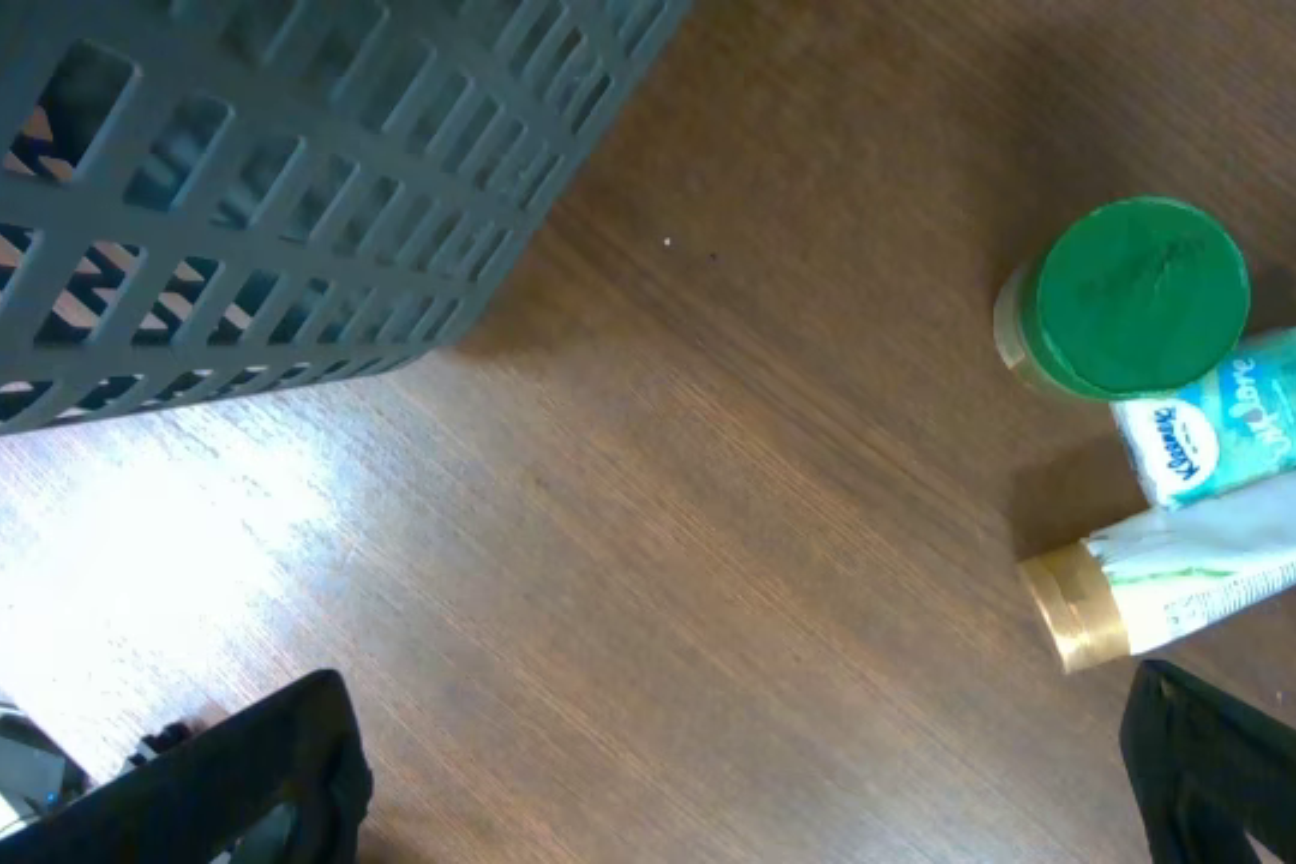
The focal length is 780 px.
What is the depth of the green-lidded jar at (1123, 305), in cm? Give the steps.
Physical size ≈ 6.3 cm
Edge pixels: (1063, 233), (1187, 383)
Size in pixels = √((1187 - 1063)² + (383 - 233)²) = 195 px
Depth = focal length · physical size / size in pixels = 780 · 6.3 / 195 = 25.2 cm
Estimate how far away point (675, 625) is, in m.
0.366
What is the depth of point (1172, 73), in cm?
32.6
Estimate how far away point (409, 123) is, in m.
0.209
